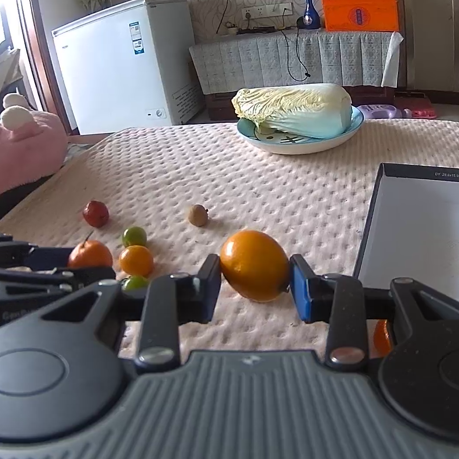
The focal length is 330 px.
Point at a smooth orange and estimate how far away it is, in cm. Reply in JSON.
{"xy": [253, 261], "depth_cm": 12.9}
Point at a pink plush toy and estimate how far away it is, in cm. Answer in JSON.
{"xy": [12, 151], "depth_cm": 44.1}
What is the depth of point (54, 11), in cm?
181.2
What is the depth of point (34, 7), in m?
1.635
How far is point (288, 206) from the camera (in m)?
0.361
